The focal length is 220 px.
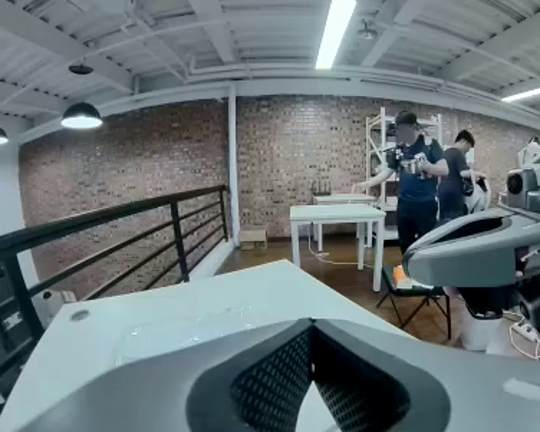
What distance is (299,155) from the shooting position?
10.705 ft

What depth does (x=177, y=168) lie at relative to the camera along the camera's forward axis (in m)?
3.42

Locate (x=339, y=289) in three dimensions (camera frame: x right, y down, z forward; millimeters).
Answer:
(641, 700, 1919)

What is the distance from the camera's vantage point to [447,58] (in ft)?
6.98

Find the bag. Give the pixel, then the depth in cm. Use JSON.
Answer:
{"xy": [178, 332], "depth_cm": 46.6}

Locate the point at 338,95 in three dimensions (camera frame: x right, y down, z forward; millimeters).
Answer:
(996, -1880, 2985)

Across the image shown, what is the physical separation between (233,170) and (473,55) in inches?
152.12

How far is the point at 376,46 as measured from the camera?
1949mm

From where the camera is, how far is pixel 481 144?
2.91 metres

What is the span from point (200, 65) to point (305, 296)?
3.74 metres

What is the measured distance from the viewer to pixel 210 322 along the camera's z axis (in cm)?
49.6

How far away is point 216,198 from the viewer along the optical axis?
11.427ft

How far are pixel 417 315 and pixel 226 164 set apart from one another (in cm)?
314.7

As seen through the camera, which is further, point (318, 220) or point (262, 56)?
point (262, 56)

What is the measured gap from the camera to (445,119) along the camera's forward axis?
9.588 feet

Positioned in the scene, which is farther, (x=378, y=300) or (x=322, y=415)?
(x=378, y=300)

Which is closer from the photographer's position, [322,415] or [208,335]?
[322,415]

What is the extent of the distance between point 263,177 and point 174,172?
1.44 meters
